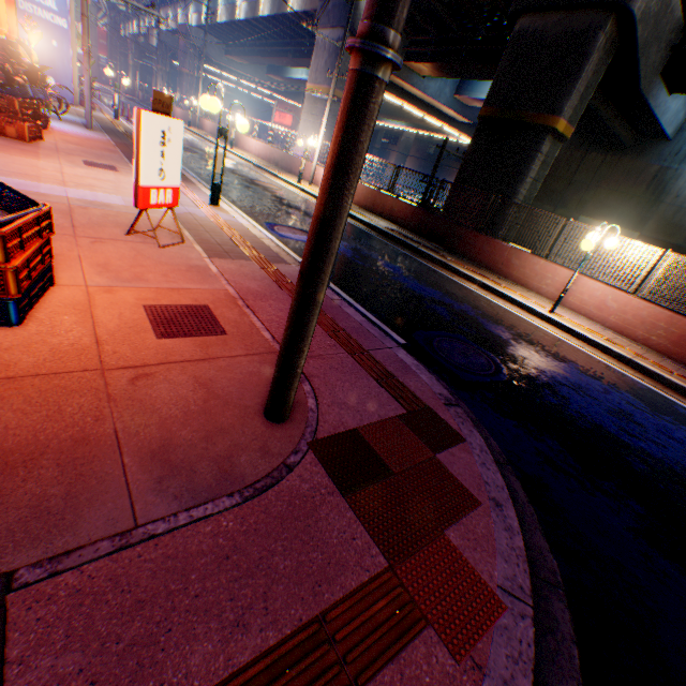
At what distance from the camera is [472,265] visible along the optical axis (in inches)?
479

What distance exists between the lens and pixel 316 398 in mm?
3139

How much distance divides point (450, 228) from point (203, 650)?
44.9 ft

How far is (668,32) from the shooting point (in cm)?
1141

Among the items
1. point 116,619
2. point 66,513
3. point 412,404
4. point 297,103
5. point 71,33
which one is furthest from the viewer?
point 297,103

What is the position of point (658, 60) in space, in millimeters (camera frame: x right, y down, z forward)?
(11029, -9868, 11984)

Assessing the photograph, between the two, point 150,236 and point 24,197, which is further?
point 150,236

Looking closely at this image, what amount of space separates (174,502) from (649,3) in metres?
16.9

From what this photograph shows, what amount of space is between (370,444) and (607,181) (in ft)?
74.2

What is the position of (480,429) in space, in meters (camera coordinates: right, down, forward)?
(1.54, 0.96, 3.83)

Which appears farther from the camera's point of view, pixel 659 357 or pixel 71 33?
pixel 71 33

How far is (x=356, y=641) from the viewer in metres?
1.62

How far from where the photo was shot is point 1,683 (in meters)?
1.21

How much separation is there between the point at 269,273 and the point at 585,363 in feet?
21.4

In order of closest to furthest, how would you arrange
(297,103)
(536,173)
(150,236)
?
(150,236) → (536,173) → (297,103)

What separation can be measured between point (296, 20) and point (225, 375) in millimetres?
33023

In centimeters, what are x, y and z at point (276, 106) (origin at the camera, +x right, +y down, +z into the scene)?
(-512, -1807, 2622)

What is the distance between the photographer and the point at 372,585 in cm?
185

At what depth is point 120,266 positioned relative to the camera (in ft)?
13.7

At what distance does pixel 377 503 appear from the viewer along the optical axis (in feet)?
7.63

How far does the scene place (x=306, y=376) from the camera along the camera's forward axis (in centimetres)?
335

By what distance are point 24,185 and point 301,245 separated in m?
5.02

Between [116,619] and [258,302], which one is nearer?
[116,619]
